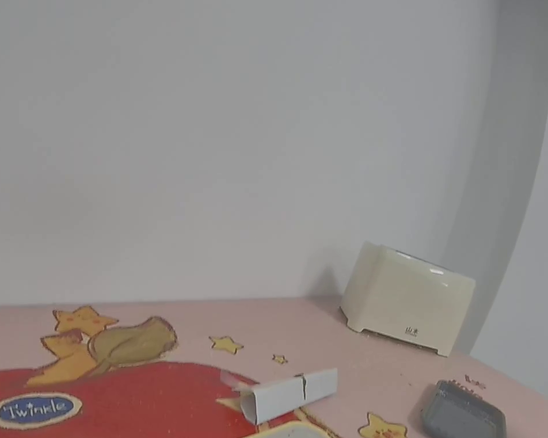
In camera coordinates, the surface at (77, 235) has a depth of 0.302 m.
In camera coordinates, the surface at (198, 341) has a depth of 0.309 m.
In camera coordinates, the surface at (115, 358) has a depth of 0.228 m.
In camera coordinates, the surface at (423, 384) has a depth of 0.353 m.
